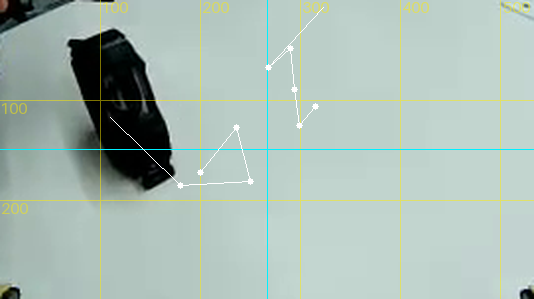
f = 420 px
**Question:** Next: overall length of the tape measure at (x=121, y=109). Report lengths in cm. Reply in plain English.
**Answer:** Roughly 11.1 centimetres at its longest.

